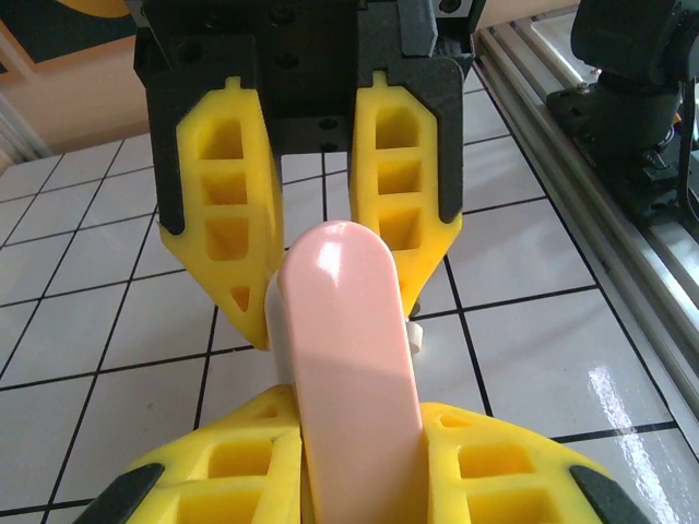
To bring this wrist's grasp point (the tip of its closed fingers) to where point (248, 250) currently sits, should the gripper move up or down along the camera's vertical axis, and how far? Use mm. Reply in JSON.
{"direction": "up", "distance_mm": 38}

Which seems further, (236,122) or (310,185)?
(310,185)

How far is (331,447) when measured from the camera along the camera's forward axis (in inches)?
2.81

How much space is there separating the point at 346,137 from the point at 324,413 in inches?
4.25

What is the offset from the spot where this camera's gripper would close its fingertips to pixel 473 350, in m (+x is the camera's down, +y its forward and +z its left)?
(0.025, 0.203, -0.085)

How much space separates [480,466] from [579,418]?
229 millimetres

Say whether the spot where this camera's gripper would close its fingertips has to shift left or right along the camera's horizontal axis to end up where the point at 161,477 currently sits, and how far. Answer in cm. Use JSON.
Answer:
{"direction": "left", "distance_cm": 2.8}

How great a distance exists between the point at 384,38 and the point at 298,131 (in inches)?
2.13

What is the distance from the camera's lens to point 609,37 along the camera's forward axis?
0.996 feet

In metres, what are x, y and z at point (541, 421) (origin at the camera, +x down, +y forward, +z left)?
(0.094, 0.257, -0.116)

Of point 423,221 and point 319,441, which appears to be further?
point 423,221

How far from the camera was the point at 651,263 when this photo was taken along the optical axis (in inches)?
12.14

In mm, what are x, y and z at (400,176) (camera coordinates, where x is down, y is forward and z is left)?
(-22, 108, -13)

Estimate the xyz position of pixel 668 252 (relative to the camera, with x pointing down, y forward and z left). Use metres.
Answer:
(-0.009, 0.314, -0.236)

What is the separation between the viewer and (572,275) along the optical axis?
0.32 metres

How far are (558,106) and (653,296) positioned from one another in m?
0.23

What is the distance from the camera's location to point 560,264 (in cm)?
32.5

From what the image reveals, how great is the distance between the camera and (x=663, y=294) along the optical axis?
0.961 feet

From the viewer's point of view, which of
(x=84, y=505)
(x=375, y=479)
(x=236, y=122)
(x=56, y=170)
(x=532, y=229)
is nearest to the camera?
(x=375, y=479)

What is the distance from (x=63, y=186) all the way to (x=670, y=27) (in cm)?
66.7

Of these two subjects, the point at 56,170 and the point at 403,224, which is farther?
the point at 56,170

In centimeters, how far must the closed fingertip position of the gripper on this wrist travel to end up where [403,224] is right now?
4.8

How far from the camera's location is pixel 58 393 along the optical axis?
352mm

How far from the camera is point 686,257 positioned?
12.14 inches

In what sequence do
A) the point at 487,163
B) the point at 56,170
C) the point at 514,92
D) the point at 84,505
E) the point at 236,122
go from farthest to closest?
1. the point at 56,170
2. the point at 514,92
3. the point at 487,163
4. the point at 84,505
5. the point at 236,122

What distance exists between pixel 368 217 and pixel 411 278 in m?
0.02

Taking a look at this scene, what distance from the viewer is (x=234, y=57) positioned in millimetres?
104
